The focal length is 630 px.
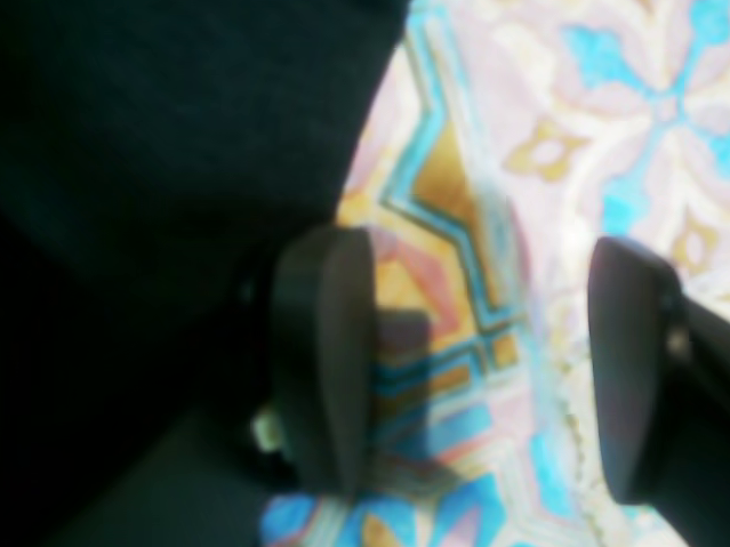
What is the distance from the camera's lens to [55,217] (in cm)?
11.1

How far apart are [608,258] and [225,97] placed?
0.072 m

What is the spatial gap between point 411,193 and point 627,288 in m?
0.050

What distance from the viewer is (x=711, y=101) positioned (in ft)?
0.446

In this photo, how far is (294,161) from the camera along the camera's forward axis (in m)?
0.120

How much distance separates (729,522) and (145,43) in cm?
11.4

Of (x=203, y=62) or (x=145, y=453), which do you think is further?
(x=203, y=62)

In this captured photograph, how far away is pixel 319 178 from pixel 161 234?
1.14 inches

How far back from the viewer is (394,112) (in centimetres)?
12.3

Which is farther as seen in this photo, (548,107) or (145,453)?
(548,107)

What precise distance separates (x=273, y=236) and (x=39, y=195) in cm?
3.7

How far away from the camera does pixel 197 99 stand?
11.7 cm

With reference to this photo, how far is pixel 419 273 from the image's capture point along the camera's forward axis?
0.411ft

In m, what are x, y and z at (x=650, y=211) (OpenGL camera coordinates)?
(0.065, 0.014, -0.134)

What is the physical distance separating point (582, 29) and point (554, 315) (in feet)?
0.199

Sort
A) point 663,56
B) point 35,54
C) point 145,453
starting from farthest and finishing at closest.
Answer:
point 663,56, point 35,54, point 145,453

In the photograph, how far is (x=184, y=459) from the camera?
0.073 metres

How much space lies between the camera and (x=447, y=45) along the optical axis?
0.408 feet

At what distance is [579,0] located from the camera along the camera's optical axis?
12.9cm

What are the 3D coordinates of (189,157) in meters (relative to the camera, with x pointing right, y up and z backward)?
(-0.030, 0.020, -0.117)

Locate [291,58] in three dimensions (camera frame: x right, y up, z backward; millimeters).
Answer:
(-12, 38, -119)

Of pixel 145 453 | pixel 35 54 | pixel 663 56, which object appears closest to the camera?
pixel 145 453

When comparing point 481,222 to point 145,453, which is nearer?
point 145,453
